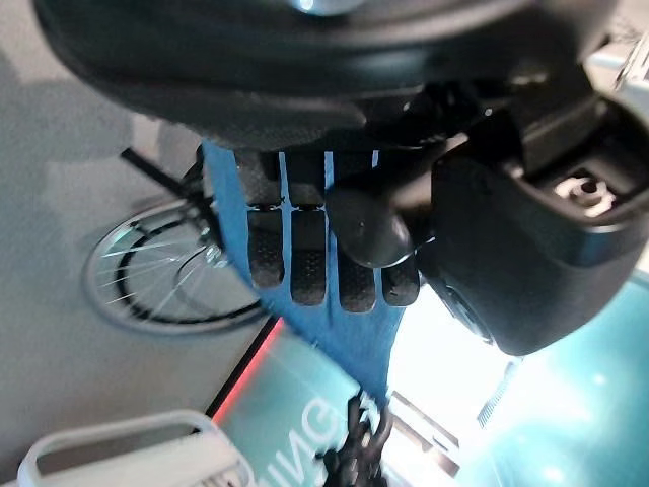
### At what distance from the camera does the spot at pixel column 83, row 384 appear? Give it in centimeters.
96.3 cm

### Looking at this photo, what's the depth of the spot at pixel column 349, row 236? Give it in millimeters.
96 mm

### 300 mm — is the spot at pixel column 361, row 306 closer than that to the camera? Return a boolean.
true

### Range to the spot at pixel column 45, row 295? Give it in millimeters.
771 mm

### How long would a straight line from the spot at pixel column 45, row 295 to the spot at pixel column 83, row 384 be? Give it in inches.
14.5 in

